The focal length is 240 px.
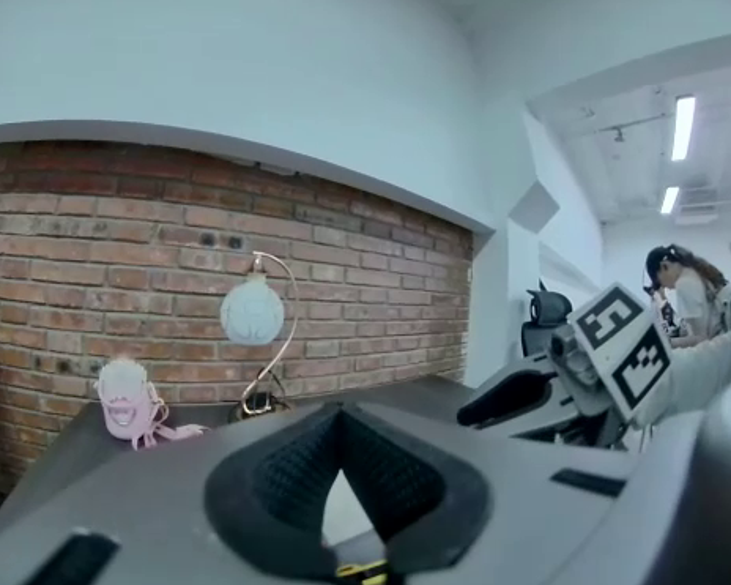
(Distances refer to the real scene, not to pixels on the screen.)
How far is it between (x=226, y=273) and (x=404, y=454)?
63.1 cm

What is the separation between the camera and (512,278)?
1.022m

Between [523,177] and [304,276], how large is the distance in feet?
3.426

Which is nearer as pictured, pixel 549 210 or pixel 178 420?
pixel 178 420

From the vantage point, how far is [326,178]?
26.12 inches

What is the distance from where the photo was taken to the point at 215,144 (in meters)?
0.447

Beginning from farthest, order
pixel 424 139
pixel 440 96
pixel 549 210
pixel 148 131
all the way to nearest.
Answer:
pixel 549 210, pixel 440 96, pixel 424 139, pixel 148 131

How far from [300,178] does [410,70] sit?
68.6 centimetres

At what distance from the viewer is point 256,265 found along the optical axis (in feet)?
1.519

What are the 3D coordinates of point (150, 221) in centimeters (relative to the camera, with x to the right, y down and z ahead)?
(-53.4, -17.7, 44.3)

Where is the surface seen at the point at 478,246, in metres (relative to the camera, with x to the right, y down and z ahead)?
(0.564, -0.225, 1.131)

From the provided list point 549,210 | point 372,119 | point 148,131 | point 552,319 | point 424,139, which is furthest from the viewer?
point 549,210

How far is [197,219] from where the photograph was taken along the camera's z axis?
51.2cm

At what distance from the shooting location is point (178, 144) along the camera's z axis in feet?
1.378

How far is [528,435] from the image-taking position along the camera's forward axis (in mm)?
156

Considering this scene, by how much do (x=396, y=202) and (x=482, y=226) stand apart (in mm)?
440

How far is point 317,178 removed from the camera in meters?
0.697

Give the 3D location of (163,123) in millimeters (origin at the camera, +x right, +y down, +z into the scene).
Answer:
(-432, -370, 340)

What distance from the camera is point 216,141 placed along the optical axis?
0.437 m

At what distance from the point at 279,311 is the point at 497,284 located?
985 millimetres

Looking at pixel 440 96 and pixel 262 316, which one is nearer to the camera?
pixel 262 316

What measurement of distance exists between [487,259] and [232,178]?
1.106m

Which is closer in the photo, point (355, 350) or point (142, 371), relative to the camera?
point (142, 371)
